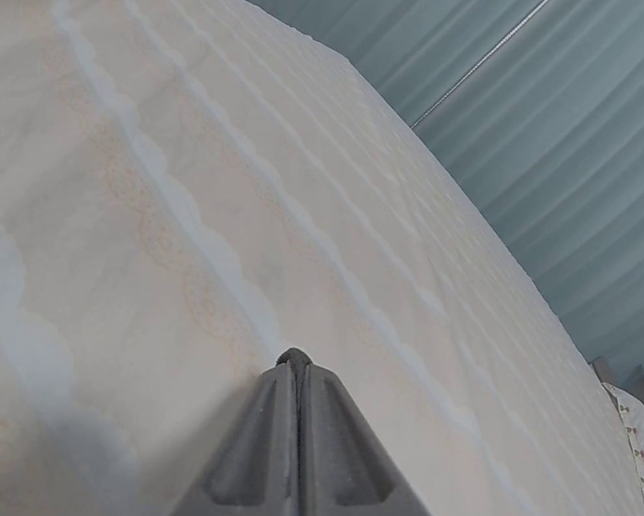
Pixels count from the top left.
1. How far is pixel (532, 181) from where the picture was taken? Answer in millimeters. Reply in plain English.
The range from the camera to pixel (532, 181) is 1131 mm.
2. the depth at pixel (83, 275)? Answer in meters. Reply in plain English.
The camera sees pixel (83, 275) at a depth of 0.092 m.
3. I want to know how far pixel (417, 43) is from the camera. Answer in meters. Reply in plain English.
Seen from the camera, pixel (417, 43) lies at a depth of 1.107 m.
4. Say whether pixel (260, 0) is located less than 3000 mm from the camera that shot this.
Yes
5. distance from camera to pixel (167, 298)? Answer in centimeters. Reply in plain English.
Pixel (167, 298) sits 11.2 cm from the camera.
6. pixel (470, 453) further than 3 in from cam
Yes
